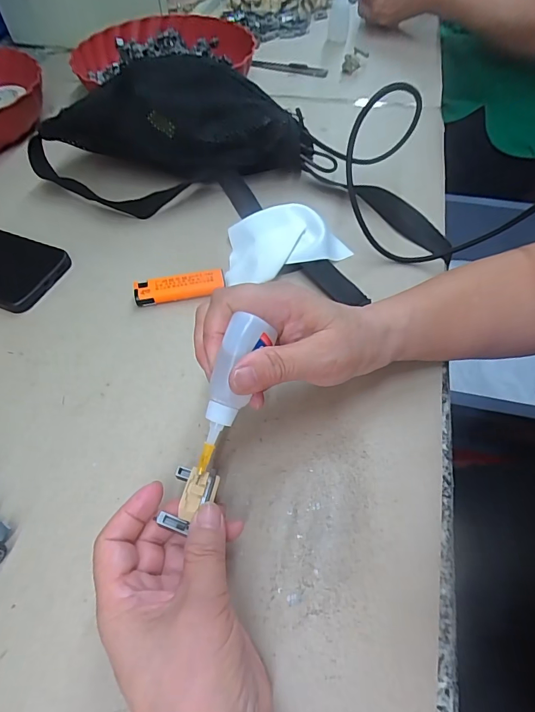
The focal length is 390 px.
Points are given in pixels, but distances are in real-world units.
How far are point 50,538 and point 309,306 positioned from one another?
215 millimetres

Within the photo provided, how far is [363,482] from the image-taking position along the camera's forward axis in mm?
250

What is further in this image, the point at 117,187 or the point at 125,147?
the point at 117,187

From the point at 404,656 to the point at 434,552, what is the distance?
2.37 inches

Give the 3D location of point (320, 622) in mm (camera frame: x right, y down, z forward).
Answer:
(30, 149, 200)

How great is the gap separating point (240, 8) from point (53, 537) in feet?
3.02

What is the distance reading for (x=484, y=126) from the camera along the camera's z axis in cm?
72.1

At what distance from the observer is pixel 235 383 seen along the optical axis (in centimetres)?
19.6

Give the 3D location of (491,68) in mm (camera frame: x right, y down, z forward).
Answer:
(353, -447, 685)

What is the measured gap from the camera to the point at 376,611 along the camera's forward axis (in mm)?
204

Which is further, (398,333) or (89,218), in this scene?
(89,218)

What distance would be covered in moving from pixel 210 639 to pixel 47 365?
0.829ft

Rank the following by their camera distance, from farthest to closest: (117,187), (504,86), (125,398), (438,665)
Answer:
1. (504,86)
2. (117,187)
3. (125,398)
4. (438,665)

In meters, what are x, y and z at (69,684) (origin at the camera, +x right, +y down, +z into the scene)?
(-0.106, 0.176, 0.184)

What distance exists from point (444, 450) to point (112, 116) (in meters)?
0.43

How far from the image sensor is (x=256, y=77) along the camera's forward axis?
2.130 ft

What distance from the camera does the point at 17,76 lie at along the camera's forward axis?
590mm

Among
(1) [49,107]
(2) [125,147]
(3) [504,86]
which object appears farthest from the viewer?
(3) [504,86]

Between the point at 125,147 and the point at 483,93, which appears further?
the point at 483,93

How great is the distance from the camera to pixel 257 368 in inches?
7.94

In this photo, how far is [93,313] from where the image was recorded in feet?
1.14

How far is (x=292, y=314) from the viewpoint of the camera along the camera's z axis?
21.8cm

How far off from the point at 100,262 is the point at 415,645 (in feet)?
1.30
